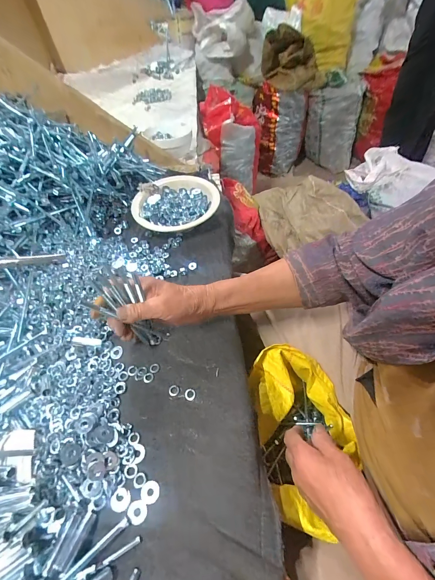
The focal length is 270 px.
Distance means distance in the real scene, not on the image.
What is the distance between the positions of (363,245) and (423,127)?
1285 mm

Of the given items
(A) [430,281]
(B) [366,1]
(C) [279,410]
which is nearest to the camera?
(A) [430,281]

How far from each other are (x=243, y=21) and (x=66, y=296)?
170.6cm

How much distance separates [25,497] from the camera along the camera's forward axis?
10.40 inches

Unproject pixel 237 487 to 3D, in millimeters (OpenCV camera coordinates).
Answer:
(21, 209, 286)

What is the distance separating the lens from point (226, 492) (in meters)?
0.284

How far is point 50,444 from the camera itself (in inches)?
11.56

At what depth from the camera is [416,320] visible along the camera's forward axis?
24.3 centimetres

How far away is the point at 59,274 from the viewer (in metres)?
0.432

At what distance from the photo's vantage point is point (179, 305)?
0.339m

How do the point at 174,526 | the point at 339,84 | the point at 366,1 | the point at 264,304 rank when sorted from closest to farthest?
the point at 174,526
the point at 264,304
the point at 339,84
the point at 366,1

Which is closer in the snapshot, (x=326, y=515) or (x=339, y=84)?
(x=326, y=515)

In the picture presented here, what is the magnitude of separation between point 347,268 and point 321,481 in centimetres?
24.8

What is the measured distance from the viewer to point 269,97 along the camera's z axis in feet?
4.586

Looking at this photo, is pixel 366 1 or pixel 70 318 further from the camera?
pixel 366 1

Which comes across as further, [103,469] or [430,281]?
[103,469]

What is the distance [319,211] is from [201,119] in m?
0.622

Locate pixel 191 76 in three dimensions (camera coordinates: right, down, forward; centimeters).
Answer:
(-12.9, -106.3, 135.1)

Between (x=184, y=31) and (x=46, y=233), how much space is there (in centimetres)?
151.2

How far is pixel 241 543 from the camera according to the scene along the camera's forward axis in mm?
253

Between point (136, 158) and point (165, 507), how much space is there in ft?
2.109

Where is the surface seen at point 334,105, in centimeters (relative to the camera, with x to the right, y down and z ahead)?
(61.3, -96.6, 142.1)

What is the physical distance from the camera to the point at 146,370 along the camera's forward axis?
1.221ft
